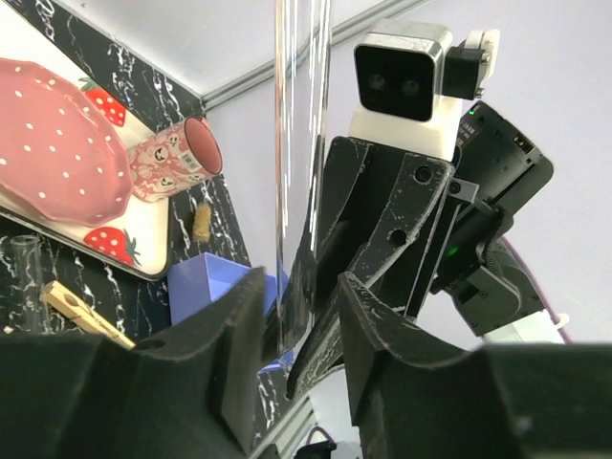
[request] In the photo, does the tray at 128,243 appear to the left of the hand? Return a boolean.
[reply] true
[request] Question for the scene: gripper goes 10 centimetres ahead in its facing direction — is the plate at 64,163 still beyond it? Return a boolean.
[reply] true
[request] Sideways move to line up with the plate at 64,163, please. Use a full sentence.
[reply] Taken left-right from the claw, the plate at 64,163 is located 278 millimetres left.
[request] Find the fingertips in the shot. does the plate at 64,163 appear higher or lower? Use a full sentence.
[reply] The plate at 64,163 is higher in the shot.
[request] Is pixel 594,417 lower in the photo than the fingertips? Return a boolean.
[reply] True.
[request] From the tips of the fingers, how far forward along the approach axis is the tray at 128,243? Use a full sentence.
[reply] The axial distance from the jaws to the tray at 128,243 is 221 millimetres.
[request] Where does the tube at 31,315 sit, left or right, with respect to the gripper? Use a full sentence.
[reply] Relative to my fingers, the tube at 31,315 is on my left.
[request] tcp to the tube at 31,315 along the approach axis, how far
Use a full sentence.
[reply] Measured along the approach axis, the fingertips are short of the tube at 31,315 by 81 millimetres.
